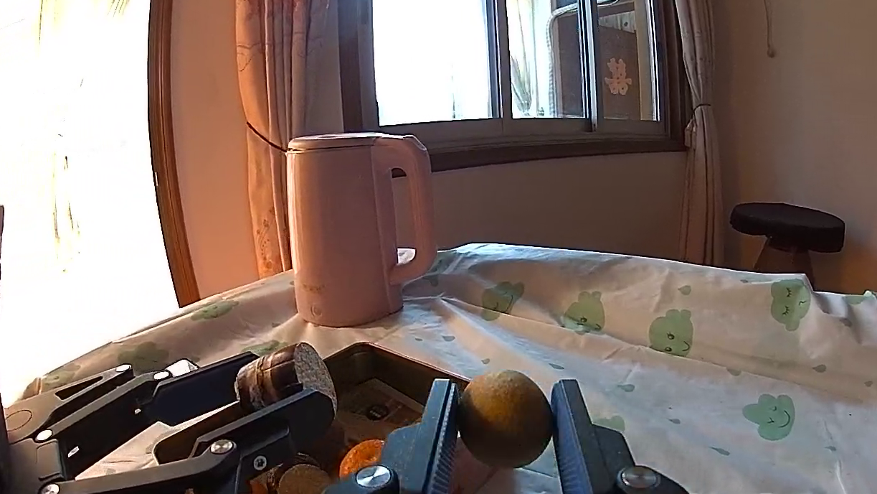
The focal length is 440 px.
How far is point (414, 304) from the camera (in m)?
0.533
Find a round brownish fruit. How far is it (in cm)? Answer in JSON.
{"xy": [505, 413], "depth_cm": 10.7}
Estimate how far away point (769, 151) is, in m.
2.076
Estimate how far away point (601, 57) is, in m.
1.830
